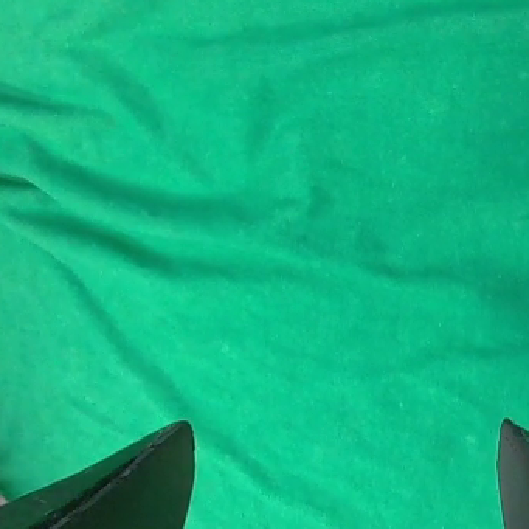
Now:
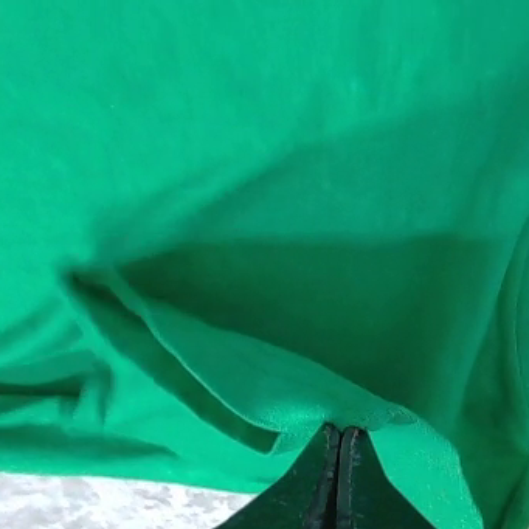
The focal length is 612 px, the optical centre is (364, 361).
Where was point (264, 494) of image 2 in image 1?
on the gripper
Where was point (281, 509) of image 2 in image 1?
on the gripper
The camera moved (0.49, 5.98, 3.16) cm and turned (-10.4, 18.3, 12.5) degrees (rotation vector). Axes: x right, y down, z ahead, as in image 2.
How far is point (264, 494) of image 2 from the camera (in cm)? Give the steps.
Match in image 1: it moves with the camera, so can't triangulate
Depth: about 9.8 cm
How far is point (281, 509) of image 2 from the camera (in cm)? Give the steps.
Match in image 1: it moves with the camera, so can't triangulate
Depth: about 9.1 cm
